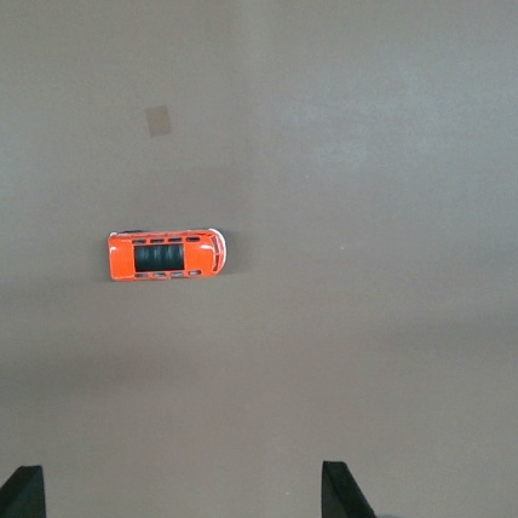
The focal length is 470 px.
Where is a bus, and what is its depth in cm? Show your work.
Pixel: (166, 254)
Edge pixels: (109, 256), (225, 253)
Apparent size = √((225 - 109)² + (256 - 253)²) = 116 px
Actual size ≈ 12.1 cm
Distance = focal length × actual size / apparent size = 470 × 12.1 / 116 = 49.0 cm
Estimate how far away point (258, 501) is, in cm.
59.3
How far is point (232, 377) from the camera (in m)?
0.559
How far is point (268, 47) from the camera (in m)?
0.487
